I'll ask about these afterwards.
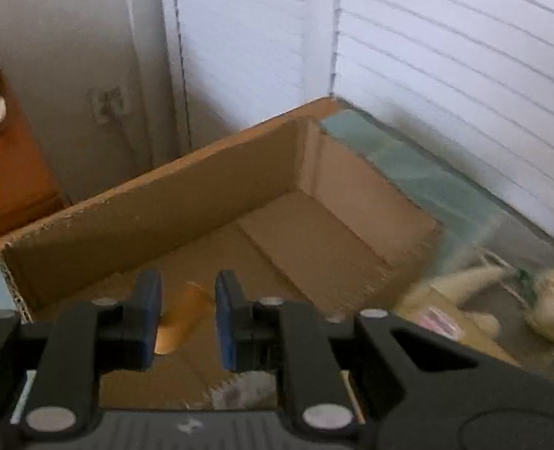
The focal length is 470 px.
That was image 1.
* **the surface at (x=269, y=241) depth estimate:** 0.340 meters
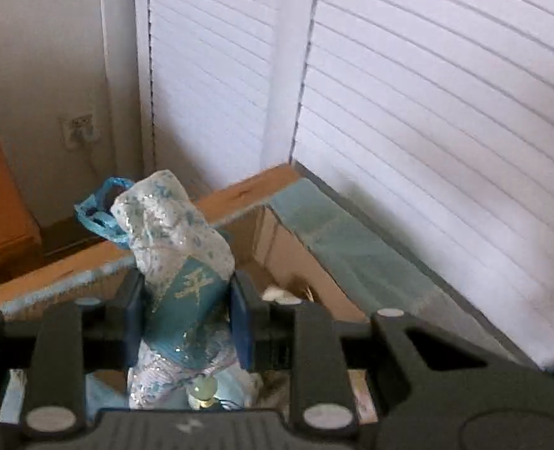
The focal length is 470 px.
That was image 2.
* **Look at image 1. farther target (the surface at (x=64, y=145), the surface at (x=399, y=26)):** The surface at (x=64, y=145)
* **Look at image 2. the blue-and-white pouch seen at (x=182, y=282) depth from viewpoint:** 0.137 meters
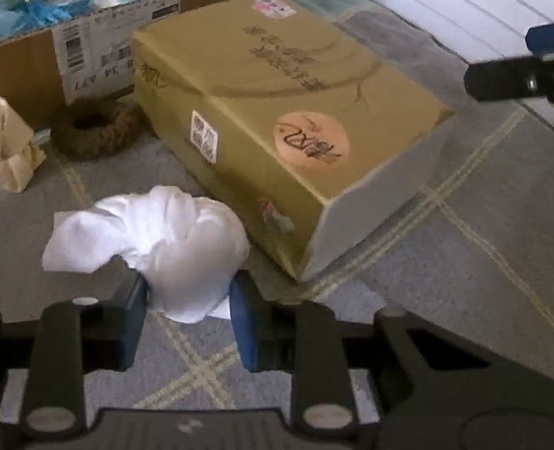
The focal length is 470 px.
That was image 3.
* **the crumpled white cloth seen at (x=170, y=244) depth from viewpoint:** 0.144 meters
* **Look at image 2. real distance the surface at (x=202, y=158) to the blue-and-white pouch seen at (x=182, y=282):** 0.730 meters
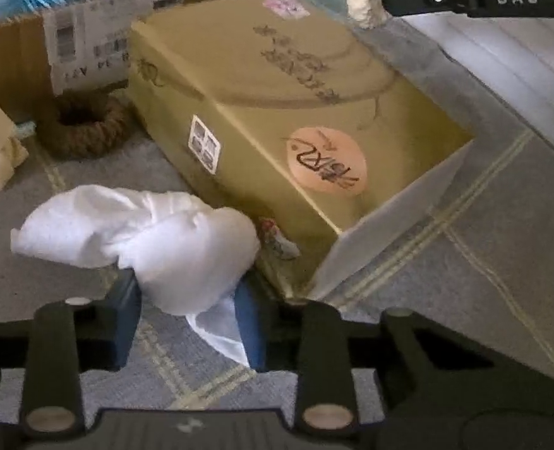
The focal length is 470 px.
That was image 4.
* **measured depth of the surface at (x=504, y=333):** 0.212 meters
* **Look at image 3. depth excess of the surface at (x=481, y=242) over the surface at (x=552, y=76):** 0.082 meters
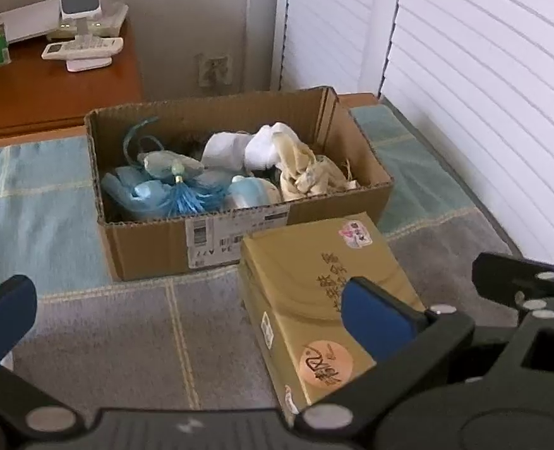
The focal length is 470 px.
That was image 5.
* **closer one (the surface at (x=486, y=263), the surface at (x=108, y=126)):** The surface at (x=486, y=263)
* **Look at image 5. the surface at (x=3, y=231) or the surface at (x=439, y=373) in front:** The surface at (x=439, y=373)
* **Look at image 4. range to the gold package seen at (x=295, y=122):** 0.168 meters
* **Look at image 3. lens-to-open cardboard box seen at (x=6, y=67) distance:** 0.189 meters
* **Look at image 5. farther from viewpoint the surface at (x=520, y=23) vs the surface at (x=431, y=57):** The surface at (x=431, y=57)
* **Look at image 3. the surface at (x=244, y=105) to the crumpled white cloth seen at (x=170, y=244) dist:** 0.070 meters
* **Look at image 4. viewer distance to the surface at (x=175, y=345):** 0.174 meters
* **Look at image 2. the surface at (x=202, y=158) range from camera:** 0.846 meters
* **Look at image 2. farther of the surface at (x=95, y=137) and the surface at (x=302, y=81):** The surface at (x=95, y=137)
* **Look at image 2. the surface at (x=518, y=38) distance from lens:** 0.305 meters
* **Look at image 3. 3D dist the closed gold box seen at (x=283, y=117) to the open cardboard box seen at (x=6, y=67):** 0.135 meters
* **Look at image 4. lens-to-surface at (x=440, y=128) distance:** 0.192 meters
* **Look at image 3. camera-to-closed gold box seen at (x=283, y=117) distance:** 0.182 meters
